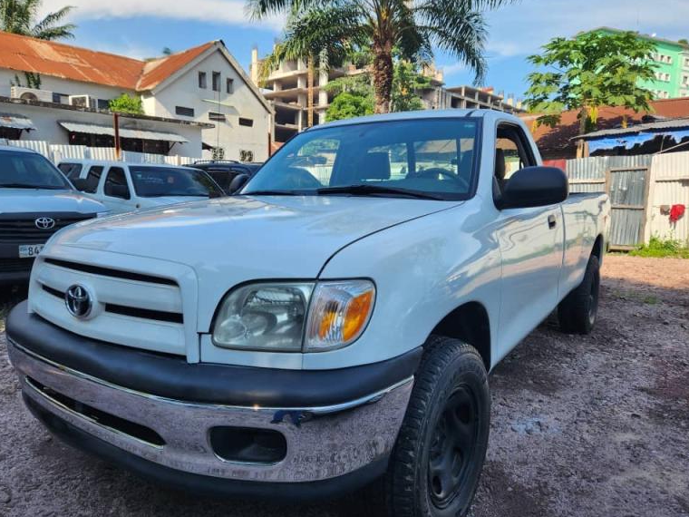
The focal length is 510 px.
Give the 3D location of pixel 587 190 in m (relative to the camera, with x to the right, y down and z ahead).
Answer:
(5.61, -1.58, 11.76)

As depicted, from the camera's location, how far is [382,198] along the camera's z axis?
7.96 ft

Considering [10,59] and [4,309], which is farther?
[10,59]

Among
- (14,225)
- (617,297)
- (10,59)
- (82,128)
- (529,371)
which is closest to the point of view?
(529,371)

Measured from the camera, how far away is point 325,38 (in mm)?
12625

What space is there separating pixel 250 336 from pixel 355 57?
13584mm

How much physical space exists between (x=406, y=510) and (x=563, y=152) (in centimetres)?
2523

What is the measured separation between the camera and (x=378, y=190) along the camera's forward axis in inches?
100

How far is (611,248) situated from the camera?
1142cm

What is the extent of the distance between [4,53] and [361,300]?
30361mm

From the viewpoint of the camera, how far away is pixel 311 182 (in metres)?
2.89

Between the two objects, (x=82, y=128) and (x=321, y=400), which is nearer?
(x=321, y=400)

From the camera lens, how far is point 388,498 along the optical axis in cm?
174

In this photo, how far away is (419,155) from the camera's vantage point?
282cm

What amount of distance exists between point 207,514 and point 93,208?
443cm

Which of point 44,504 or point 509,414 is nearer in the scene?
point 44,504

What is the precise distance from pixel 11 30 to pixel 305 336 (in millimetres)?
36545

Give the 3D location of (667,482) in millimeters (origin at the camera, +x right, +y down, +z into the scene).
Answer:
(1547, 1069, 2451)

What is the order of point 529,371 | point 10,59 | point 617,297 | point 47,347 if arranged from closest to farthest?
point 47,347 < point 529,371 < point 617,297 < point 10,59

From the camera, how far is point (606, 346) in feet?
14.8

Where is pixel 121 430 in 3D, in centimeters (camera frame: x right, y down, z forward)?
(-75, 58, 173)

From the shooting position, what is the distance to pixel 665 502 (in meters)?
2.30

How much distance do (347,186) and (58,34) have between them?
118ft
